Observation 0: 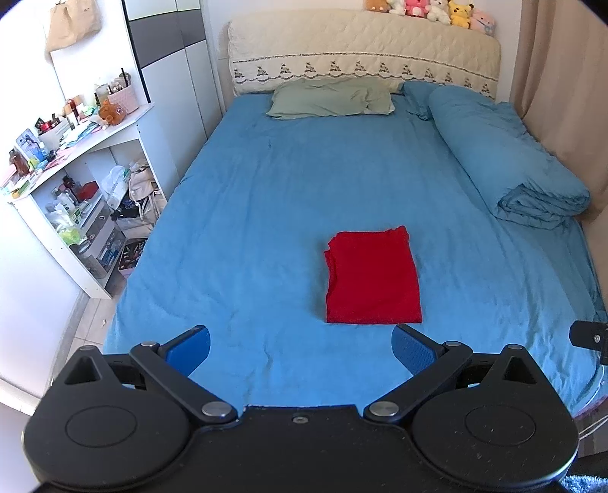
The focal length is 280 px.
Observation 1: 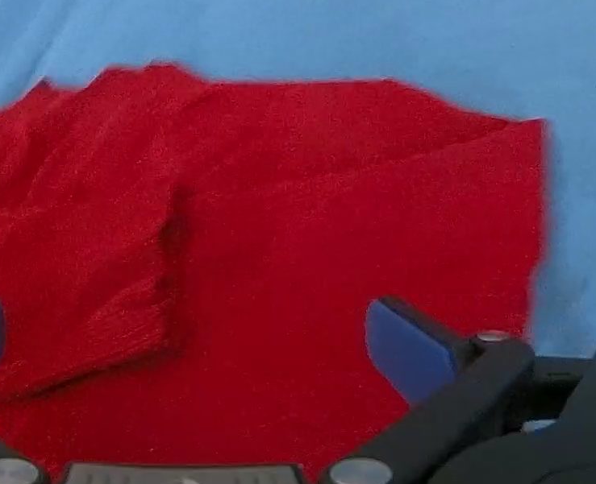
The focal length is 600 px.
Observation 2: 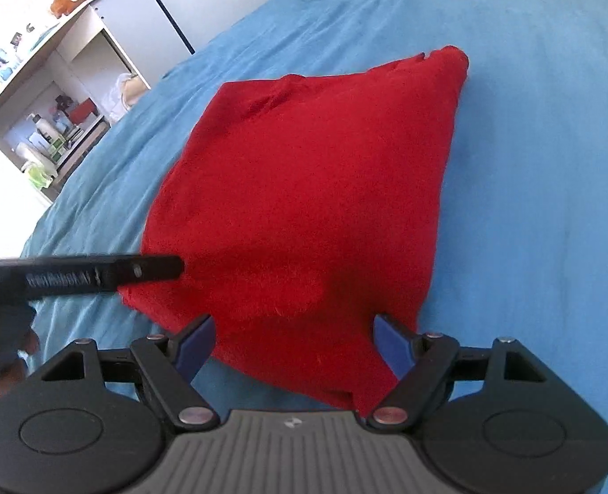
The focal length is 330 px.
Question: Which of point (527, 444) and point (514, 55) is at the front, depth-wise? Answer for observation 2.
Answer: Point (527, 444).

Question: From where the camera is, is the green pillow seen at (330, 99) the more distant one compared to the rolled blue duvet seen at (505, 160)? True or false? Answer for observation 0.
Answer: True.

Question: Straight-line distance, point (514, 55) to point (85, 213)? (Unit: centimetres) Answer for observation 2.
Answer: 55.4 cm.

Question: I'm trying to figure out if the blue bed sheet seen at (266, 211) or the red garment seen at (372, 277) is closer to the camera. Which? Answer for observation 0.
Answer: The red garment.

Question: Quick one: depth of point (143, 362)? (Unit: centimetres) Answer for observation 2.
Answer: 7.6 cm.

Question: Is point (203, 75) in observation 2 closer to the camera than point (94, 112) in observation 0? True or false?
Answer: True.

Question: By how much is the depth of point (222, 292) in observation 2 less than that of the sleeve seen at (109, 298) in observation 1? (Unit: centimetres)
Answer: 4.5 cm.

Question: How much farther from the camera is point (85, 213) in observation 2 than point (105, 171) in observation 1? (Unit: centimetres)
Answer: 12.7 cm.

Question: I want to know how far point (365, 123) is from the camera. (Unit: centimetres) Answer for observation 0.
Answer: 125.2 cm.

